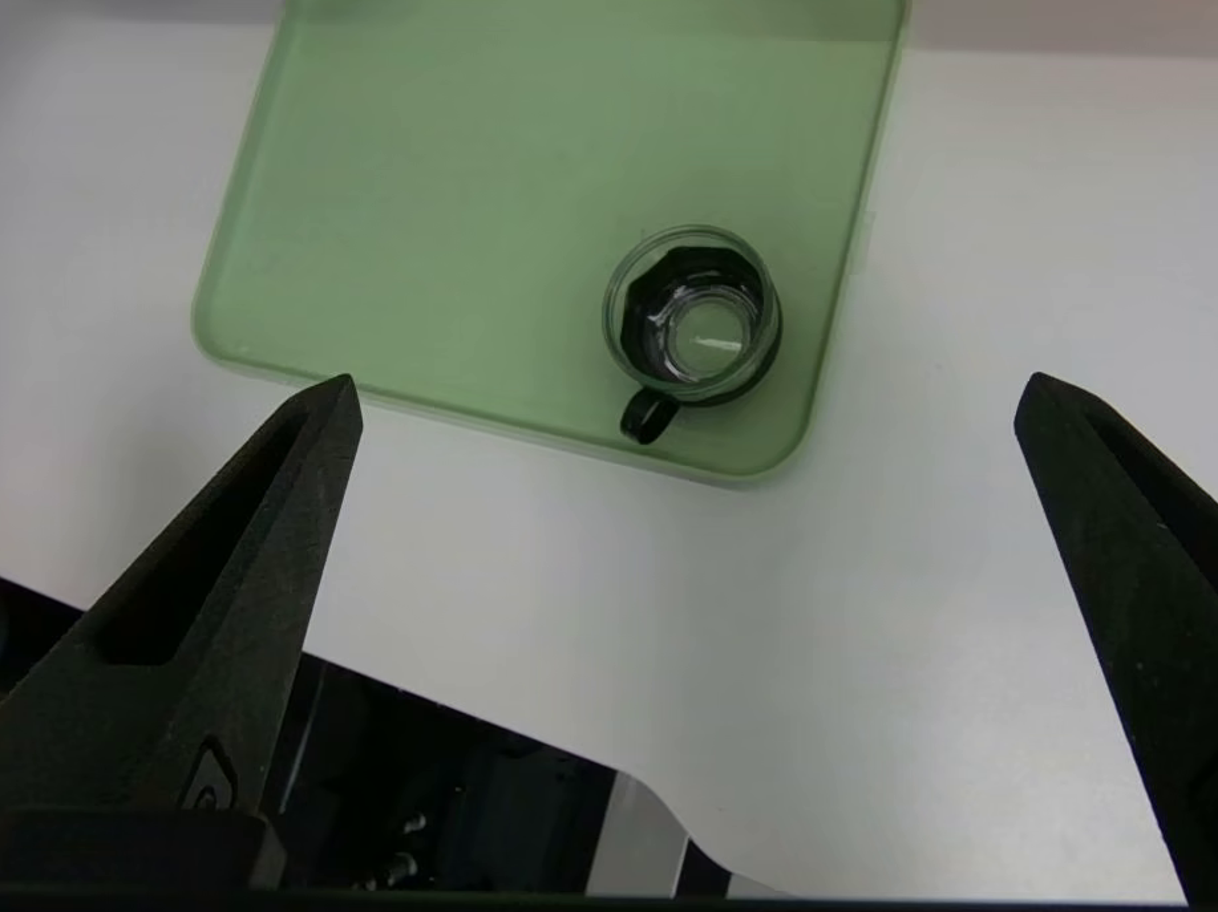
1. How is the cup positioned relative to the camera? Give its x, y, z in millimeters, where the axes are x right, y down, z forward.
[38, -68, 418]
